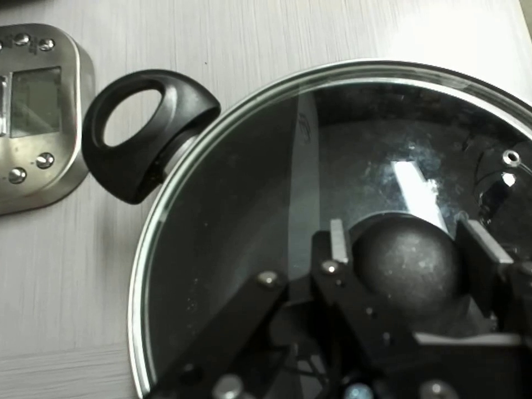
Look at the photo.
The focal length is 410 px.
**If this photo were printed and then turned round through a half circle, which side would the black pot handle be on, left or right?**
right

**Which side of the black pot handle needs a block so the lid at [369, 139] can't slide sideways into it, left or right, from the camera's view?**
right

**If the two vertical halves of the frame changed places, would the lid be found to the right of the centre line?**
no

